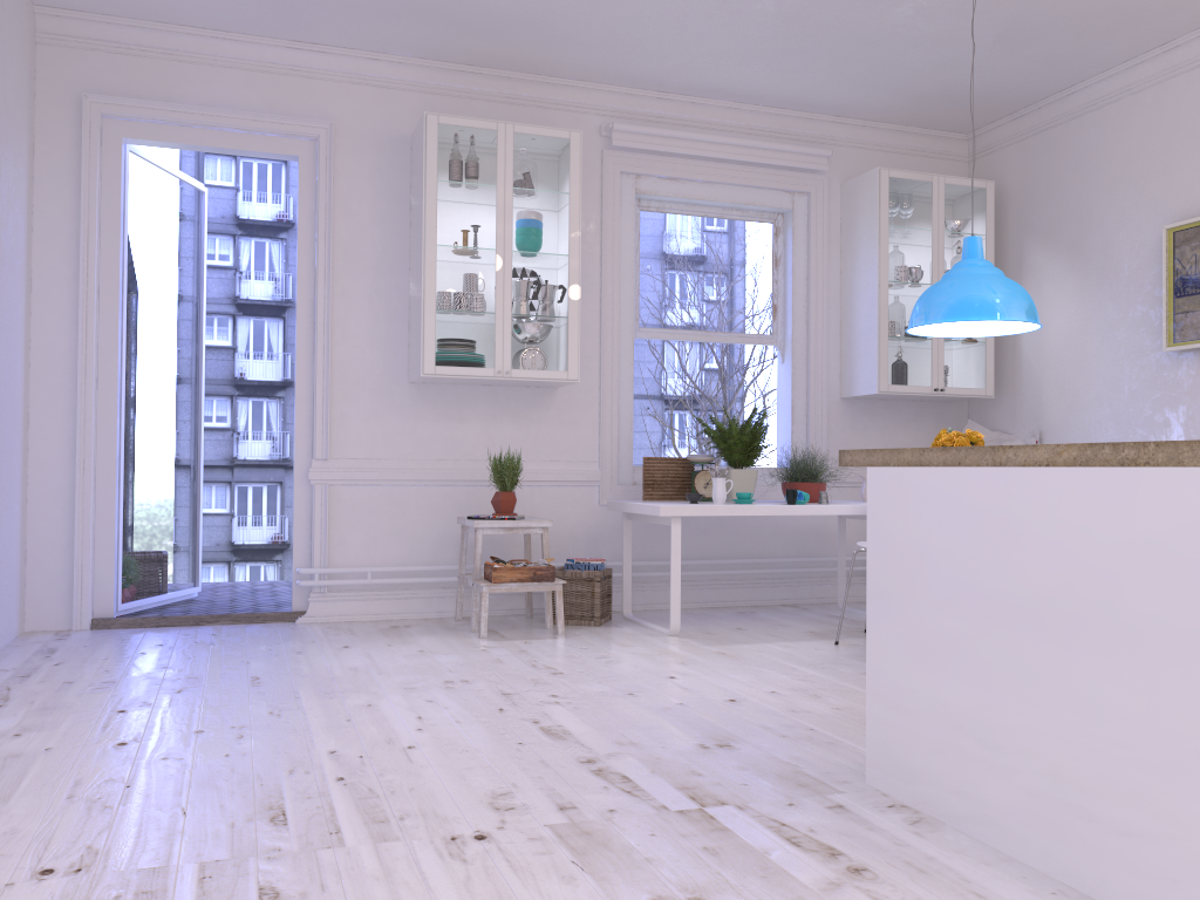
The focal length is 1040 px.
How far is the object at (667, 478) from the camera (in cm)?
562.9
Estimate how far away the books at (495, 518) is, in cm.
516.0
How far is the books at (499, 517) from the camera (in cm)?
516.0
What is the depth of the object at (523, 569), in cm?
495.3
